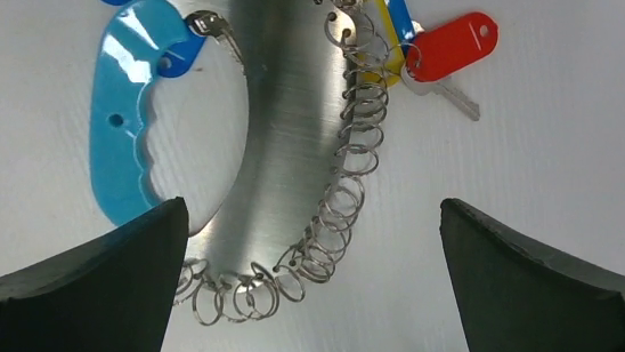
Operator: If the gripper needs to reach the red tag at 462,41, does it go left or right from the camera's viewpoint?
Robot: right
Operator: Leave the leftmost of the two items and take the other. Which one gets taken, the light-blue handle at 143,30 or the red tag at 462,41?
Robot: the red tag
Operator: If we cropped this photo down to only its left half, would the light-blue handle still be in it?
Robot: yes
